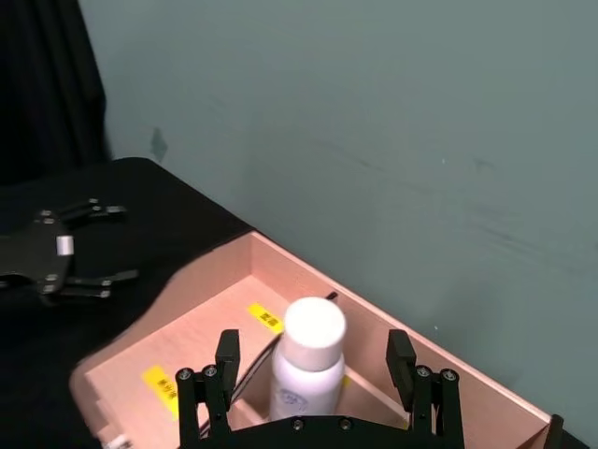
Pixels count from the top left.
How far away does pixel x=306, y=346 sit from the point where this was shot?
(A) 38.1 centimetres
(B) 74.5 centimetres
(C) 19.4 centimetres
(C) 19.4 centimetres
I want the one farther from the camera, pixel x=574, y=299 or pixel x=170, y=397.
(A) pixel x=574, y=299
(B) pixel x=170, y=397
(A) pixel x=574, y=299
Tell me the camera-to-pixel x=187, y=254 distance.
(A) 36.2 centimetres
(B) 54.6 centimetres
(B) 54.6 centimetres
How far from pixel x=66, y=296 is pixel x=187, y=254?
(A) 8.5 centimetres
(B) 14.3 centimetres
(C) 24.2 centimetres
(C) 24.2 centimetres
